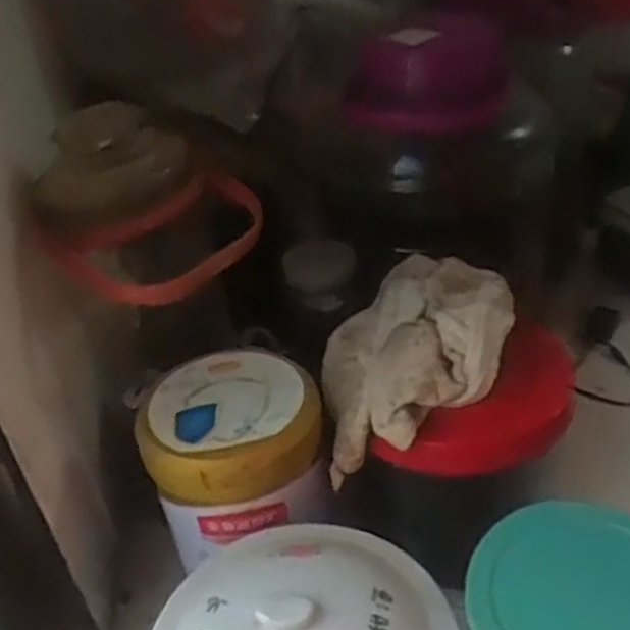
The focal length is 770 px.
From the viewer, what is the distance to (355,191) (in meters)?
0.652

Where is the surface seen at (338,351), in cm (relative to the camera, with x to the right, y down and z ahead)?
(1.9, 2.8, 60.0)

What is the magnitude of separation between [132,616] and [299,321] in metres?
0.275

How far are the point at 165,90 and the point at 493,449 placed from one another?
0.417 m

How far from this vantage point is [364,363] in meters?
0.582

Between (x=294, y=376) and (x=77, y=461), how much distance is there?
0.194 metres

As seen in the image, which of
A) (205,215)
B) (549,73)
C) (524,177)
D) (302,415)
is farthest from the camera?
(549,73)

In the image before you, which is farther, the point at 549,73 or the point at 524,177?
the point at 549,73

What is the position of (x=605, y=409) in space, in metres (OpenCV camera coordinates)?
(0.286, 0.093, 0.761)

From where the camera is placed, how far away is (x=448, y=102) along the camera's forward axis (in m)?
0.634

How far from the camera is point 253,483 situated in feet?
1.646

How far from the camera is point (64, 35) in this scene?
668 mm

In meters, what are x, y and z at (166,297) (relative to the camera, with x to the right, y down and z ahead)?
(-0.099, -0.012, 0.516)

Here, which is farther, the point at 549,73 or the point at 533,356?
the point at 549,73

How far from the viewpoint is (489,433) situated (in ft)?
1.697

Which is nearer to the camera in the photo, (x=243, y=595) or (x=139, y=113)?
(x=243, y=595)

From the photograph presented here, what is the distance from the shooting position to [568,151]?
0.842 m

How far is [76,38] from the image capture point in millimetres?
668

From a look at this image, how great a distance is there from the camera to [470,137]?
599 mm

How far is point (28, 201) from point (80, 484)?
22.1 cm

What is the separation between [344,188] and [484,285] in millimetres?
160

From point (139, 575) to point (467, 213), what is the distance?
1.330 ft

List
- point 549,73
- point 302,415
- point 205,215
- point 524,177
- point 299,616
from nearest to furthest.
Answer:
1. point 299,616
2. point 302,415
3. point 205,215
4. point 524,177
5. point 549,73
